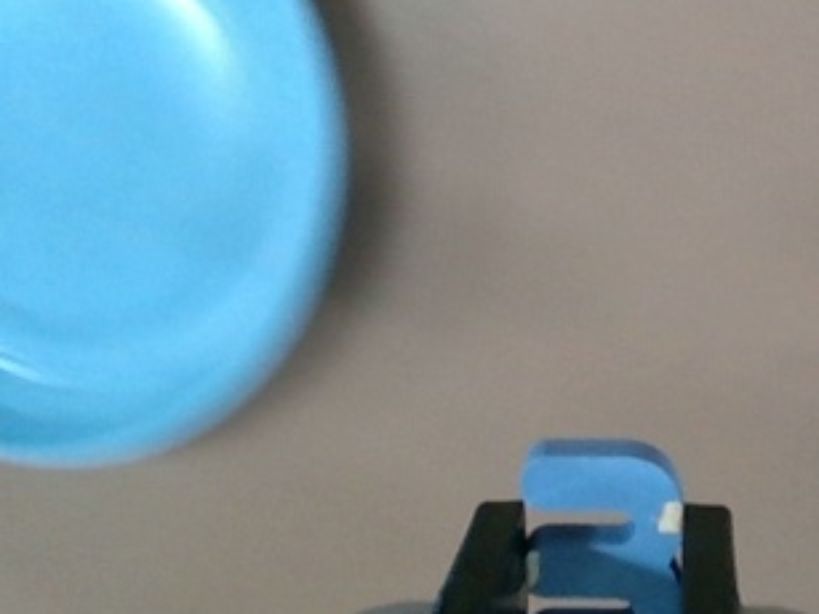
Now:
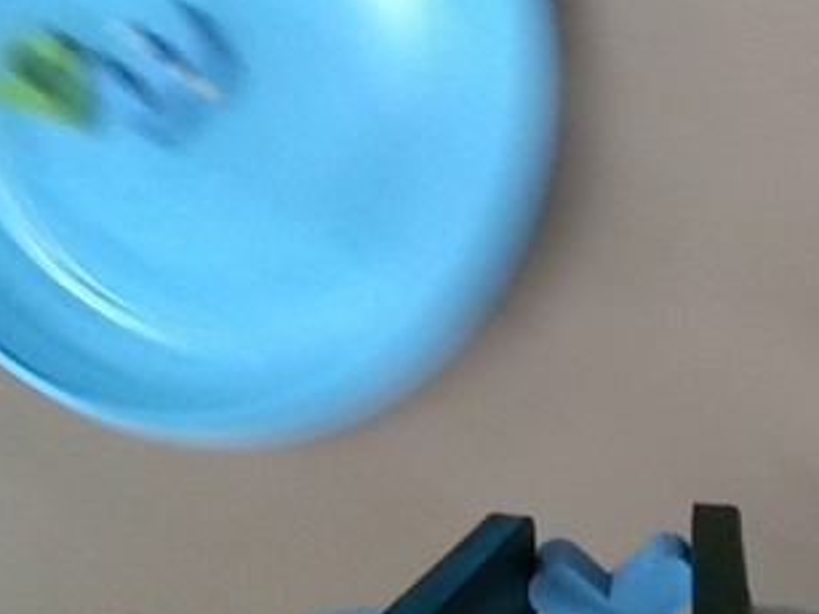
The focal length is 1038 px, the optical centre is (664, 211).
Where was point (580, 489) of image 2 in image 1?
[449, 438]
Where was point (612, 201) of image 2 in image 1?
[421, 176]
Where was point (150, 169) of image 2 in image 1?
[25, 235]
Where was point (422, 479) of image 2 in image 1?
[314, 459]
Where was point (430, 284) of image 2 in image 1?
[277, 279]
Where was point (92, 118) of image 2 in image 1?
out of view
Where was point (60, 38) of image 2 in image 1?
out of view
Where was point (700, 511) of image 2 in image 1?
on the gripper
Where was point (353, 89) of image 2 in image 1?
[182, 127]
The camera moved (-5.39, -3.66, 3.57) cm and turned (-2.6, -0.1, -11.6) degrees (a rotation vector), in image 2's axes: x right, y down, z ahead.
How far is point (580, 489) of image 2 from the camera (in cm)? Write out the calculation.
In image 1: (449, 438)
Lens distortion: small
Corrected for the turn = (449, 438) rotated by (2.6, 0.1, 11.6) degrees = (416, 342)
Shift in x = 416 - 580 = -164 px
Pixels from centre = 416 - 664 = -248 px
Depth = (focal length * move right - pixels from centre * move ahead) / shift = (1038 * (-5.39) - (-248) * 3.57) / (-164) = (-5594.82 - (-885.36)) / (-164) = -4709.46 / (-164) = 28.7 cm
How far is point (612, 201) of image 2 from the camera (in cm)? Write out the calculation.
In image 1: (421, 176)
Lens distortion: small
Corrected for the turn = (421, 176) rotated by (2.6, 0.1, 11.6) degrees = (439, 81)
Shift in x = 439 - 612 = -173 px
Pixels from centre = 439 - 664 = -225 px
Depth = (focal length * move right - pixels from centre * move ahead) / shift = (1038 * (-5.39) - (-225) * 3.57) / (-173) = (-5594.82 - (-803.25)) / (-173) = -4791.57 / (-173) = 27.7 cm
